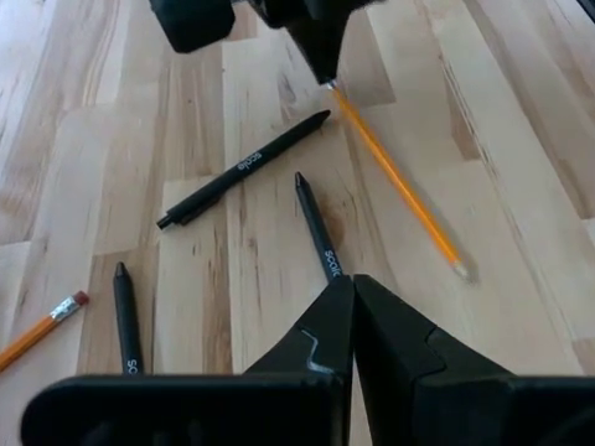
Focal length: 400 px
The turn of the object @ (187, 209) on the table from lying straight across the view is 39°.
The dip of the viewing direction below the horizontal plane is 60°.
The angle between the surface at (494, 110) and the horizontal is 0°.
